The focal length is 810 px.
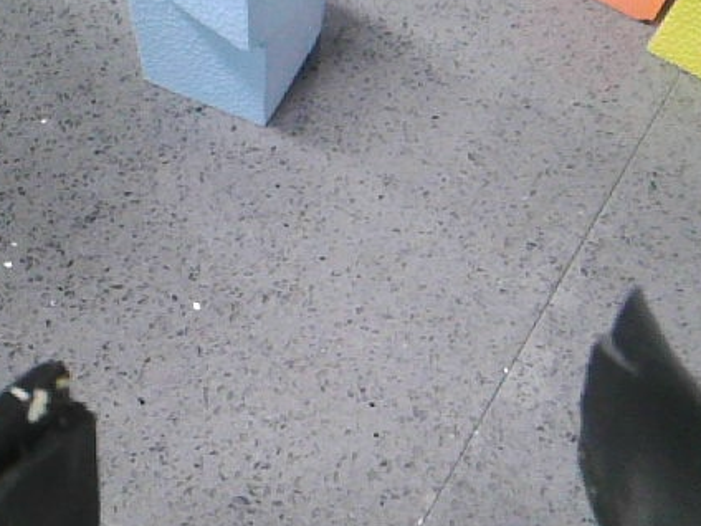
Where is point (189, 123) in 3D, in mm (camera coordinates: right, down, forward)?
(-69, -59, 341)

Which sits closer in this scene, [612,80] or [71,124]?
[71,124]

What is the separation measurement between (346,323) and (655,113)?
17.4 centimetres

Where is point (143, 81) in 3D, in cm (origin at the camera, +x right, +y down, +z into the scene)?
(-9.1, -7.9, 34.8)

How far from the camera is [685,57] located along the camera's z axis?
0.373 metres

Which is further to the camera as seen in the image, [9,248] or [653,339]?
[9,248]

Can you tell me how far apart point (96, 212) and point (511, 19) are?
21.2 cm

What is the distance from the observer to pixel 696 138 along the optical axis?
36.3 centimetres

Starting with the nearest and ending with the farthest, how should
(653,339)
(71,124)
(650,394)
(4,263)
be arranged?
1. (650,394)
2. (653,339)
3. (4,263)
4. (71,124)

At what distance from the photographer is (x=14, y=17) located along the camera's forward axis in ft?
1.173

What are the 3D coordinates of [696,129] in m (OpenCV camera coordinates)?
(0.152, -0.059, 0.365)

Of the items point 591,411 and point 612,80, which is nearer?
point 591,411

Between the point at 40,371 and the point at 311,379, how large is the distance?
0.193 meters

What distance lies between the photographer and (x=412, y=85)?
0.361 metres

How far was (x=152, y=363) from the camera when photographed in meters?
0.295

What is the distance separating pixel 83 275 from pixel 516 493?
6.85 inches

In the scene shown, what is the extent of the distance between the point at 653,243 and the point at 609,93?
7.6 cm

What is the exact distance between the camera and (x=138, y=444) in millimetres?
282

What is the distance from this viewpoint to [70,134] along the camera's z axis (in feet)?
1.093

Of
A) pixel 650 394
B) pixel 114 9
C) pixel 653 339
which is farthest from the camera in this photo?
pixel 114 9

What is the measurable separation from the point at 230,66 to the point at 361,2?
0.316 ft

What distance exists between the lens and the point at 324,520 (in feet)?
0.910

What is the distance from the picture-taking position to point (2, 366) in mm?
289
